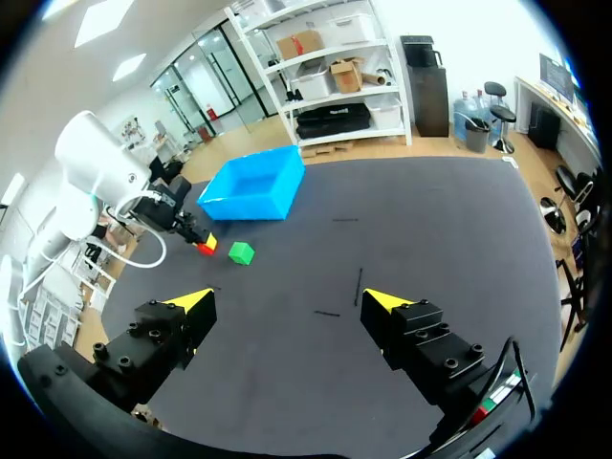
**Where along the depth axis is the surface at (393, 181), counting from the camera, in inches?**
14.2 inches.

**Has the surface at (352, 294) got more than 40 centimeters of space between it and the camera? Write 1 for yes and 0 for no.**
0

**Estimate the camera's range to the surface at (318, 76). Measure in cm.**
126.4 centimeters.

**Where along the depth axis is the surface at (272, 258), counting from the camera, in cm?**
35.2 centimeters.

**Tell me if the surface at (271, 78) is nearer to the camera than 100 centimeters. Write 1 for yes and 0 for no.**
0

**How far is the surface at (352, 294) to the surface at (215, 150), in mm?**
3609 millimeters.

